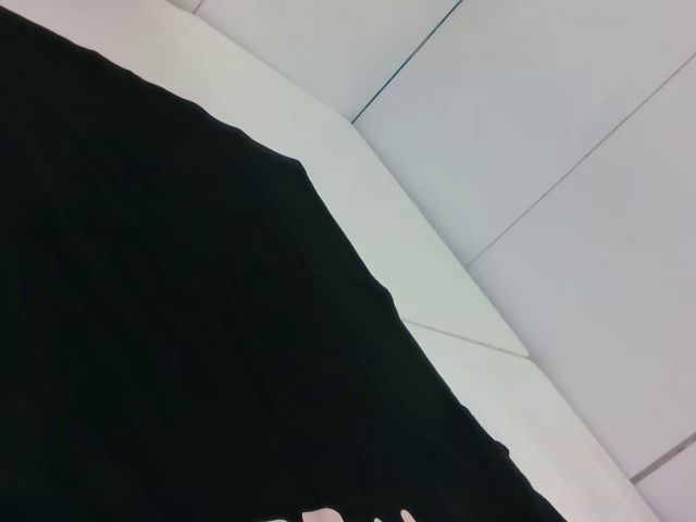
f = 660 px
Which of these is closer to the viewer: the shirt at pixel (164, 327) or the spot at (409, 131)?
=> shirt at pixel (164, 327)
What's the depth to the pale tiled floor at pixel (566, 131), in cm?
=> 101.6
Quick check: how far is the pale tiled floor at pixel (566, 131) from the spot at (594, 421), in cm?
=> 43.1
